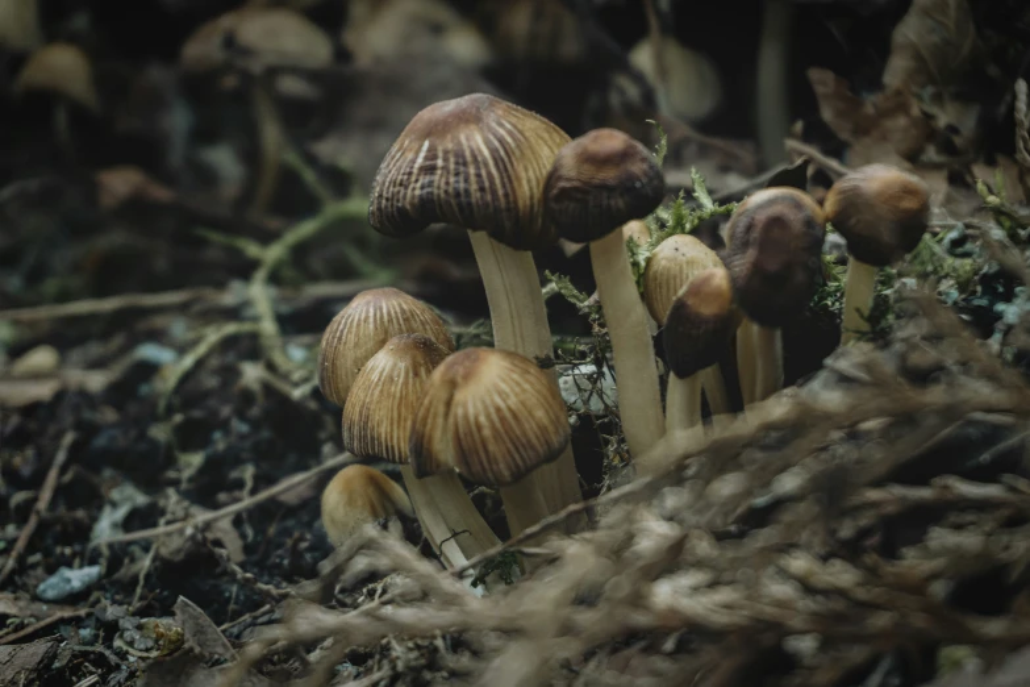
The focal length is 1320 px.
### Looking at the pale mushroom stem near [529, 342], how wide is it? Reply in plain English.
My estimate is 0.3 inches.

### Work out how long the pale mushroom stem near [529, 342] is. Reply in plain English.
It measures roughly 1.8 inches.

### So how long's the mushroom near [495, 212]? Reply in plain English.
I'd put the mushroom near [495, 212] at 2.4 inches.

